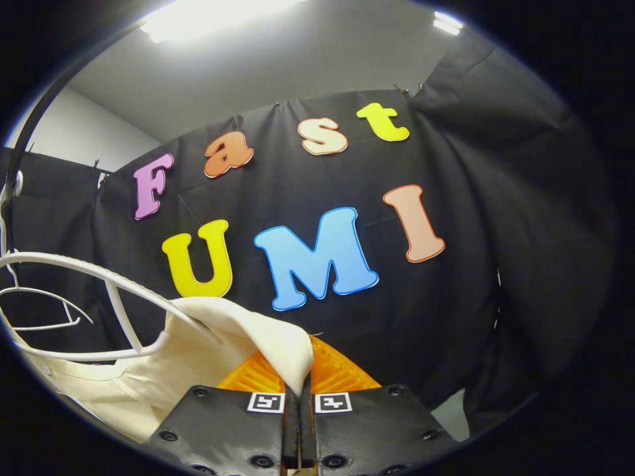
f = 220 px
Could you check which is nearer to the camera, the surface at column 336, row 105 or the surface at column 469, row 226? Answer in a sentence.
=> Of the surface at column 469, row 226 and the surface at column 336, row 105, the one nearer the lens is the surface at column 469, row 226.
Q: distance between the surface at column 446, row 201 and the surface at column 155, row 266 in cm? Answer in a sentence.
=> A straight line from the surface at column 446, row 201 to the surface at column 155, row 266 would be 117.7cm long.
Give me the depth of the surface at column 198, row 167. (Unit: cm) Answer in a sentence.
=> The surface at column 198, row 167 has a depth from the camera of 76.3cm.
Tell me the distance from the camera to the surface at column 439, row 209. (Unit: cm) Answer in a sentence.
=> Judging by eye, the surface at column 439, row 209 is 67.4cm from the camera.
